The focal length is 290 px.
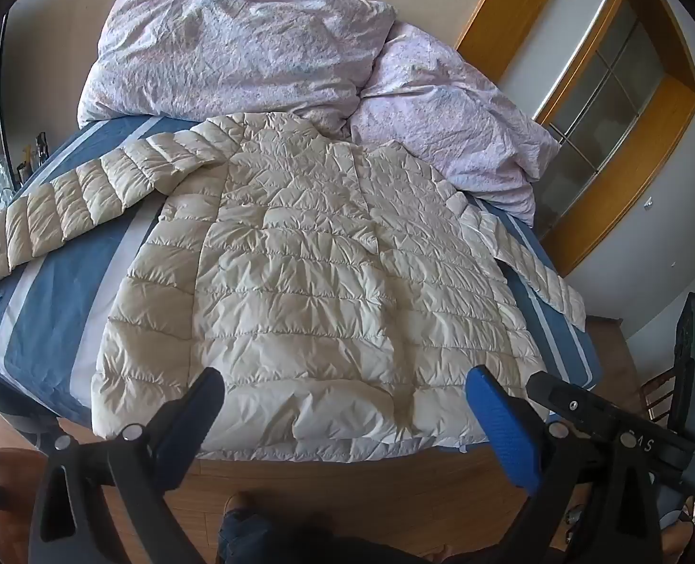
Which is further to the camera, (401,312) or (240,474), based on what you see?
(240,474)

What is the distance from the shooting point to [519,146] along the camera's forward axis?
636mm

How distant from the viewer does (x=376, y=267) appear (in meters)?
0.344

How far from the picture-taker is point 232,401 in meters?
0.188

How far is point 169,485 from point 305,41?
64.9 cm

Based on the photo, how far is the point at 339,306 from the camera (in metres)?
0.287

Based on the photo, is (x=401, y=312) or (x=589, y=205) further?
(x=589, y=205)

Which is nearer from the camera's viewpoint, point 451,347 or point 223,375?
point 223,375

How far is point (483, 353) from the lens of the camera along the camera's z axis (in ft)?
1.031

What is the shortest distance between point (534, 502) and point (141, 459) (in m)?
0.095

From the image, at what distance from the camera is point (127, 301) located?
0.201m

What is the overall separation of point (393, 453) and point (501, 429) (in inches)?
7.68

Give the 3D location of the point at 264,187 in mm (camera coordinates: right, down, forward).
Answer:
(-112, -127, 368)

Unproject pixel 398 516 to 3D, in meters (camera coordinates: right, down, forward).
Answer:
(0.176, 0.802, 0.750)

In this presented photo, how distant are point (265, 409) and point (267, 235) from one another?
188mm

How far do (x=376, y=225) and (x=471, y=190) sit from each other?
0.405 metres

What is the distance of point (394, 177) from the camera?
53.3 cm

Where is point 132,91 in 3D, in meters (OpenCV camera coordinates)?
(-0.432, -0.388, 0.371)

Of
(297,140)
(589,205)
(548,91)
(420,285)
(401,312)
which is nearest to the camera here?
(401,312)

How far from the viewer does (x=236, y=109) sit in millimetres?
467

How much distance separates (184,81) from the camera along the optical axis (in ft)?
1.353

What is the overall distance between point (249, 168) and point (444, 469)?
1.149 m

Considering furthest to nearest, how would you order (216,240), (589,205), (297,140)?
(589,205) → (297,140) → (216,240)
